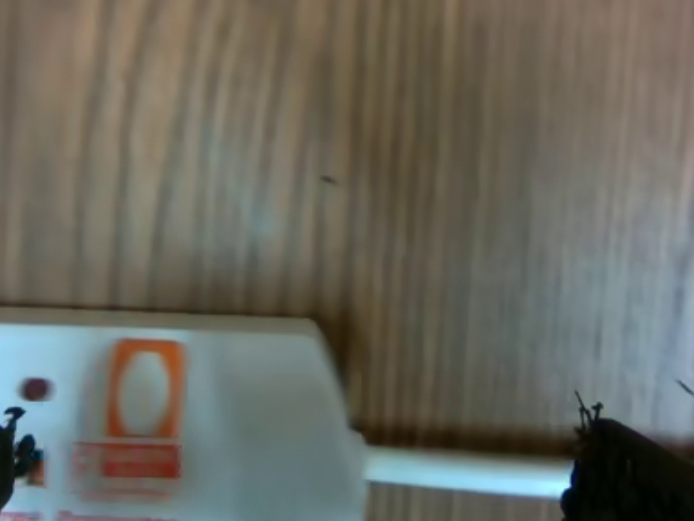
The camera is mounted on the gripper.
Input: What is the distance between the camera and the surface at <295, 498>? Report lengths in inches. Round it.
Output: approx. 5 inches
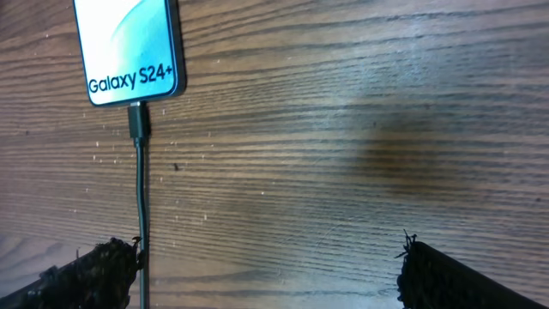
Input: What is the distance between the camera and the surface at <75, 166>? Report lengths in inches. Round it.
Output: approx. 8 inches
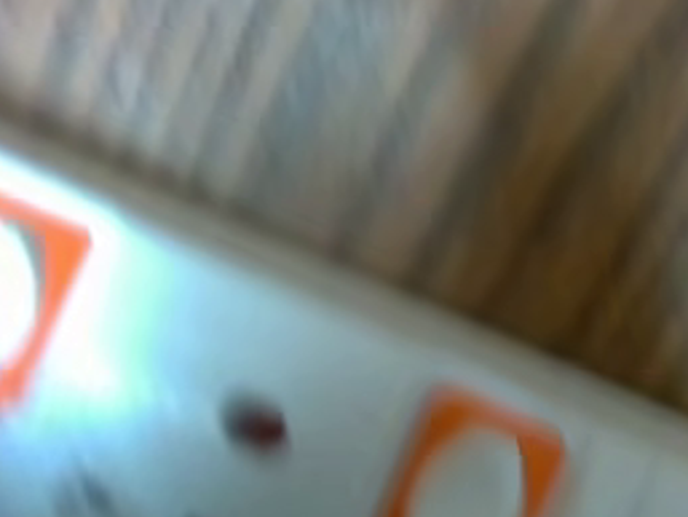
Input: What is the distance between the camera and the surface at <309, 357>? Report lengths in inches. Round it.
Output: approx. 4 inches
